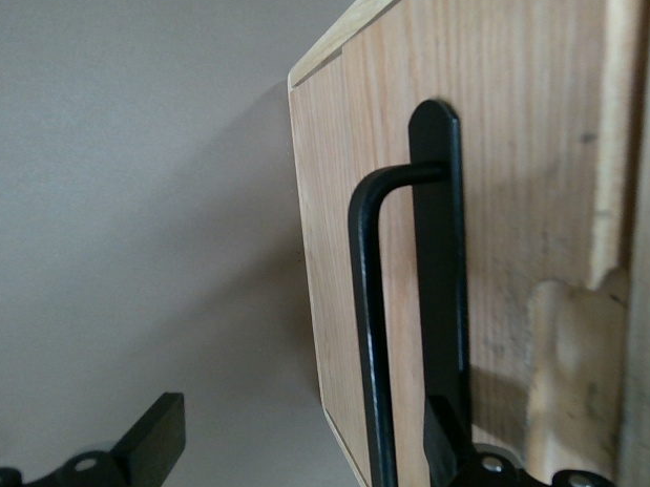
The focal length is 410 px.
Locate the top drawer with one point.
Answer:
[344, 255]

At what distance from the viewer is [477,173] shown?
12.4 centimetres

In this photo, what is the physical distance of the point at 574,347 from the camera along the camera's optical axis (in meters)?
0.103

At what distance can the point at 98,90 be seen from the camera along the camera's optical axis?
307 mm

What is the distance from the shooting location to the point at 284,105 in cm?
35.3

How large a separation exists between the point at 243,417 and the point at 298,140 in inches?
10.35

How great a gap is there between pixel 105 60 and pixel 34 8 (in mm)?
49

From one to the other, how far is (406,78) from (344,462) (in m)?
0.408

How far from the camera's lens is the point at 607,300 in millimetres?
95

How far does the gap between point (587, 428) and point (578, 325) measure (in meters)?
0.028

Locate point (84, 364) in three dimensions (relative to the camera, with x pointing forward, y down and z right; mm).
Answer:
(336, 100, -199)

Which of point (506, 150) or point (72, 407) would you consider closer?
point (506, 150)

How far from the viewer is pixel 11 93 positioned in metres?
0.291

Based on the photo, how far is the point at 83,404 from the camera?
341 mm

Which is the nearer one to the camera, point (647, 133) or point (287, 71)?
point (647, 133)

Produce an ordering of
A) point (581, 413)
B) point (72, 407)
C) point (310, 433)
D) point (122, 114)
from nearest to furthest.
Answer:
point (581, 413) < point (122, 114) < point (72, 407) < point (310, 433)

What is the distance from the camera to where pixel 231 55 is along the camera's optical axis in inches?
13.12

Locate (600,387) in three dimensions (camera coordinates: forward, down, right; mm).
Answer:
(100, 36, 69)
